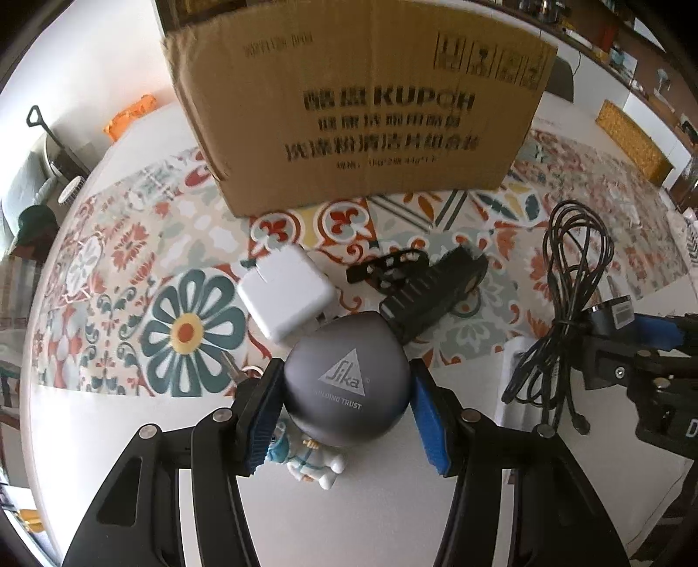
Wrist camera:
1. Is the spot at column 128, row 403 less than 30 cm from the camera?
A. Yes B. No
A
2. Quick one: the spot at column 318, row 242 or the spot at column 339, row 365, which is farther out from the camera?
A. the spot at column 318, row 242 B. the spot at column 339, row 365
A
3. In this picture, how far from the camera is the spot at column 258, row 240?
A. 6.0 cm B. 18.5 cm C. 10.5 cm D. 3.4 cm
B
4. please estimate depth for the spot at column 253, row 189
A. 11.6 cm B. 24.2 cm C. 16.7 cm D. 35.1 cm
C
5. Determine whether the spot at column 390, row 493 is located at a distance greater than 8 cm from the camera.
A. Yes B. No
A
